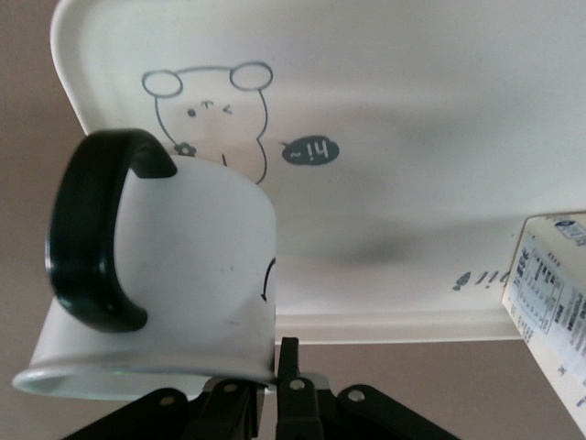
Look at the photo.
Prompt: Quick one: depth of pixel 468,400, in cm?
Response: 30.8 centimeters

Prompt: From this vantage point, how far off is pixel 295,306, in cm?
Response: 24.3 centimeters

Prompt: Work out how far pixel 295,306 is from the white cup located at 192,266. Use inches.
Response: 5.1 inches

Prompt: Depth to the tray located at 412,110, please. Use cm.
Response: 16.1 centimeters

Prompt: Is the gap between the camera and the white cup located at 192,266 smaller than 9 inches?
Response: Yes

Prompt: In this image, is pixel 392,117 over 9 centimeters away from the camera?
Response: Yes

